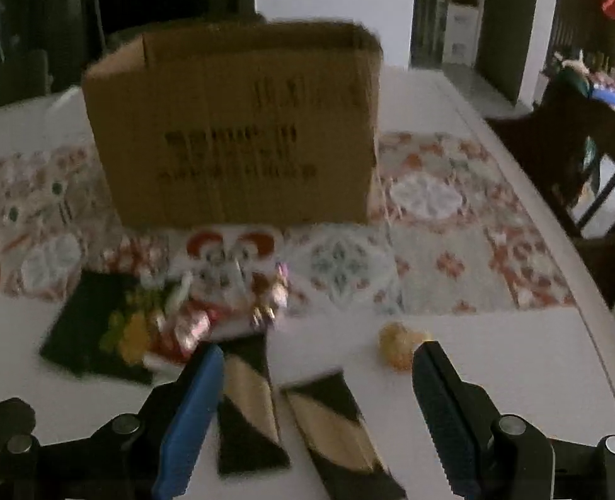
In this image, the point at [84, 68] is behind the yellow wrapped sweet seen at [398, 345] by roughly 1263 mm.
Checking the dark green packet seen at [105, 333] against the point at [277, 430], the one with less depth is the point at [277, 430].
From where the picture was taken, the point at [605, 171] is about 1694 mm away.
The image puts the open cardboard box seen at [237, 125] at a depth of 275 mm.
Straight-line distance, the open cardboard box seen at [237, 125] to the yellow wrapped sweet seen at [398, 345]: 191 mm.
The 3D distance between the dark green packet seen at [105, 333] and the point at [309, 379] comes to 148 mm.
From the lens, the point at [307, 137] is about 283 mm away.
Relative to the camera, the point at [309, 379] sits at a depth of 222 mm.
